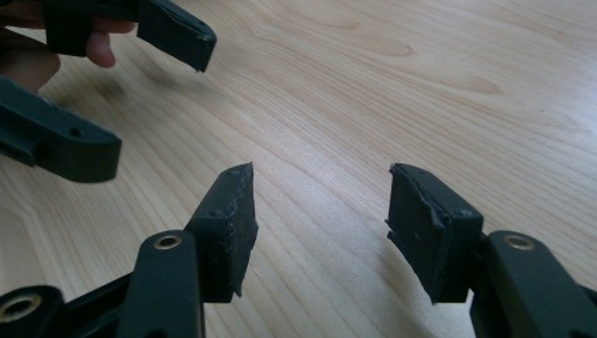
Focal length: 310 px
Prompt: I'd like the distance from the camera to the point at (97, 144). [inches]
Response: ~3.8 inches

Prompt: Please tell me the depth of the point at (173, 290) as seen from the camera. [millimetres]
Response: ~53 millimetres

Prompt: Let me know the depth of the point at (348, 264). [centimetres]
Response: ~11.9 centimetres

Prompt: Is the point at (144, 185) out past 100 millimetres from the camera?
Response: yes

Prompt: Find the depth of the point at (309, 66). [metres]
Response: ~0.181 metres

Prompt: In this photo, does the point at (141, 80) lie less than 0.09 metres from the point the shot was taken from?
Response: no

